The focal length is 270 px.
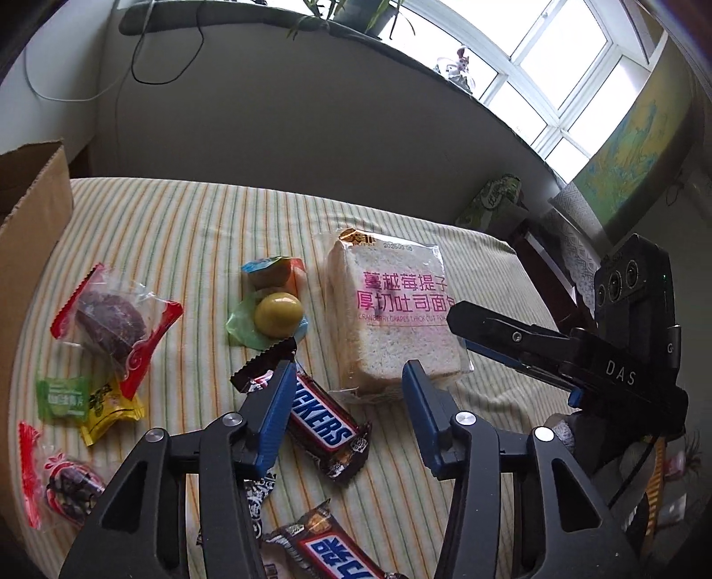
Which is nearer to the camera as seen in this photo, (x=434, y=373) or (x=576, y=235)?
(x=434, y=373)

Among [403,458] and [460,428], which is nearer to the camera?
[460,428]

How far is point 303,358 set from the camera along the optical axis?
0.521 feet

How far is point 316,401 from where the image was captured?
12.8cm

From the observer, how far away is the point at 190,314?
0.463 feet

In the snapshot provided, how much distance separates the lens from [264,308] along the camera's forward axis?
5.90 inches

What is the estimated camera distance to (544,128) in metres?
1.373

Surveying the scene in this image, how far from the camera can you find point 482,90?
113.8 centimetres

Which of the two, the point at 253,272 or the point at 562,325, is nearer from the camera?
the point at 253,272

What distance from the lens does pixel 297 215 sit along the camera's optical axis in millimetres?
229

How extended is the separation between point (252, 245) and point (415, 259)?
4.70 inches

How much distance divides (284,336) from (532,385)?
25.9 centimetres

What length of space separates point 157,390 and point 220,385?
0.036 metres

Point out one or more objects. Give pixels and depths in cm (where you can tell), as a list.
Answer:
- red-wrapped cake [111,321]
- bread [392,312]: 16.5 cm

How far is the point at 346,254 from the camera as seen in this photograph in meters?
0.177

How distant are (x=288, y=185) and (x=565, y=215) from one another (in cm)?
118.0

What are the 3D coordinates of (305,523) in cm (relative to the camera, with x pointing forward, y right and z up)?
(9.1, -2.1, -10.3)

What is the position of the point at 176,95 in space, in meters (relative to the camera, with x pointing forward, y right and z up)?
(0.352, -0.349, 0.403)
